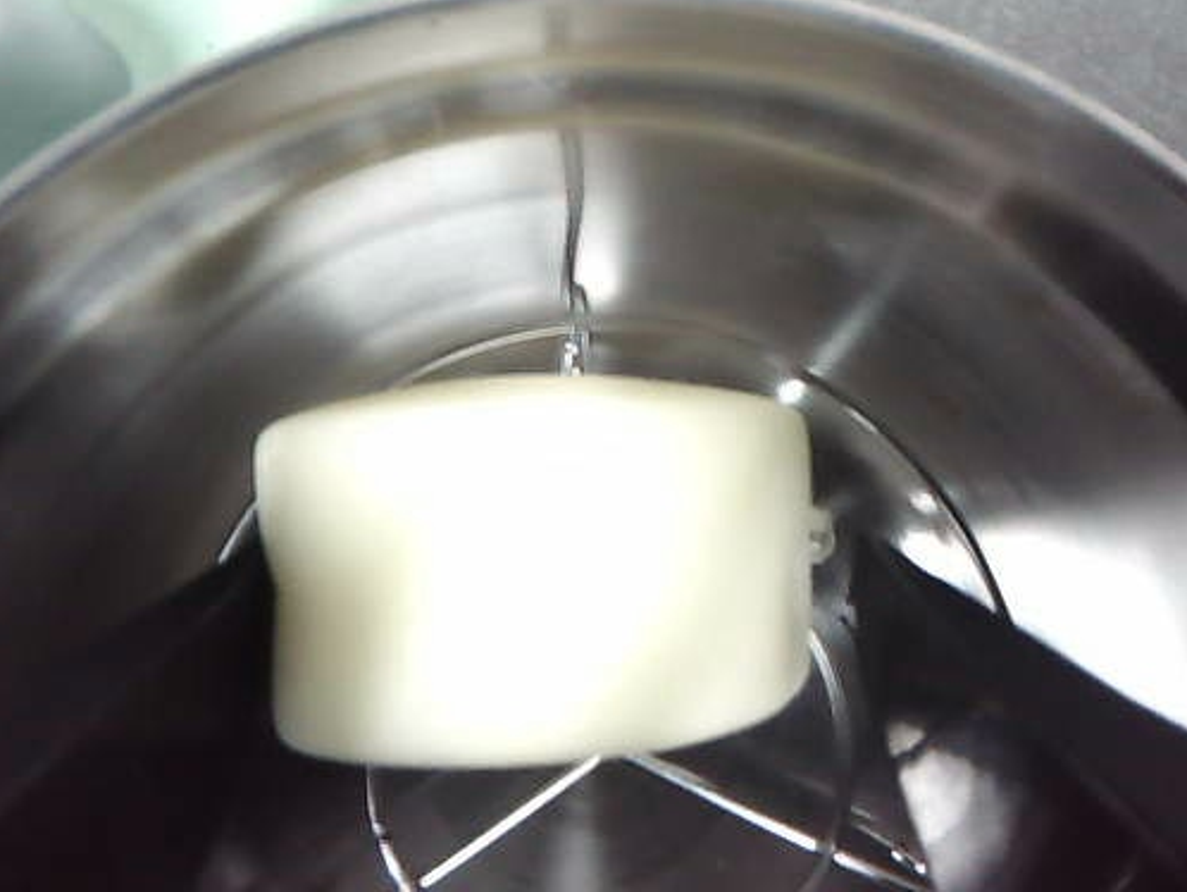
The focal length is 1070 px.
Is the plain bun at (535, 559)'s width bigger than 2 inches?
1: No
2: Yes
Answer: 1
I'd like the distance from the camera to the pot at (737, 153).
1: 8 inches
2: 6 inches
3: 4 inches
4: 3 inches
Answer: 3
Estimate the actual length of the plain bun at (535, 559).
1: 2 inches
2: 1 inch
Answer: 1
